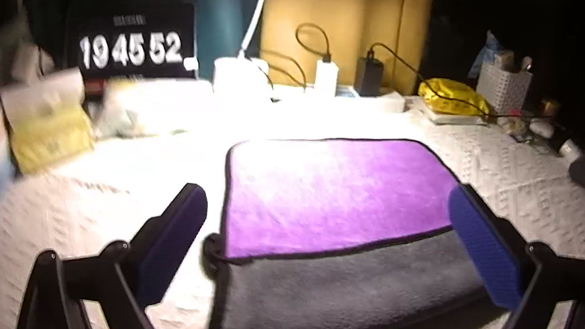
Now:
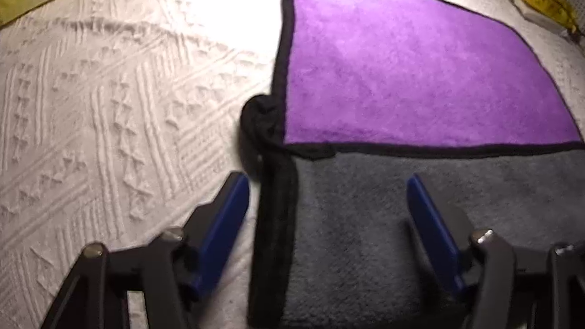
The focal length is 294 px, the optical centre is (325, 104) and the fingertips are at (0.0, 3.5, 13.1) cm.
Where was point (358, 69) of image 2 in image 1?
[272, 209]
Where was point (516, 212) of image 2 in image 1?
[387, 282]
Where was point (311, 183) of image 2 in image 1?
[239, 276]
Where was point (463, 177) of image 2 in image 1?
[342, 266]
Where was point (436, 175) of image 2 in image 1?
[320, 267]
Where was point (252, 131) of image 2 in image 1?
[207, 252]
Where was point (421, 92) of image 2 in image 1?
[317, 217]
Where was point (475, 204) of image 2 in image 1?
[350, 281]
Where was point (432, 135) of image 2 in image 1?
[323, 244]
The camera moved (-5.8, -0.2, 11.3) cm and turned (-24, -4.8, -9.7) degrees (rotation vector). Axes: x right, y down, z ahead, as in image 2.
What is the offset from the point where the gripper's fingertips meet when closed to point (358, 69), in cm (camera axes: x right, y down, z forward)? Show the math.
Match in image 1: (272, 209)
Lens distortion: too large to triangulate
Depth ~ 19.3 cm
Right of the camera = (x - centre x) * depth / focal length = (358 - 325) * 19.3 / 294 = 2.2 cm
Down from the camera = (y - centre y) * depth / focal length = (69 - 104) * 19.3 / 294 = -2.3 cm
From the fingertips = (right, down, depth) - fingertips = (2.2, -2.3, 19.3) - (0.0, 3.5, 13.1) = (2.2, -5.8, 6.2) cm
Between the fingers? no
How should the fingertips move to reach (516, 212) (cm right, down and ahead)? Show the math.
Match in image 1: (387, 282)
Lens distortion: too large to triangulate
Depth ~ 13.6 cm
Right of the camera ~ 11.1 cm
Down from the camera ~ 6.3 cm
From the fingertips = (right, down, depth) - fingertips = (11.1, 6.3, 13.6) - (0.0, 3.5, 13.1) = (11.1, 2.8, 0.5) cm
Between the fingers? no
